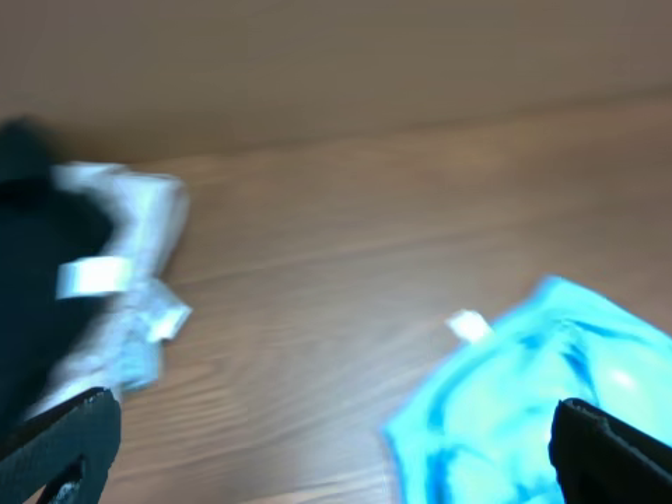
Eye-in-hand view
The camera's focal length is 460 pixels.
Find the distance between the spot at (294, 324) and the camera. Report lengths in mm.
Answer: Looks like 452 mm.
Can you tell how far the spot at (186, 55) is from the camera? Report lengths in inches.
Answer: Maybe 16.3 in.
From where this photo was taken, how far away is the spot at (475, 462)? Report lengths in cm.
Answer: 39.8 cm or so.
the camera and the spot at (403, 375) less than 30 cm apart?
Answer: no
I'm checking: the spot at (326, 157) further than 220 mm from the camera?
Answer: yes
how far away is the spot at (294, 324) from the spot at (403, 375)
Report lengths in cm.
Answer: 11.7 cm or so.
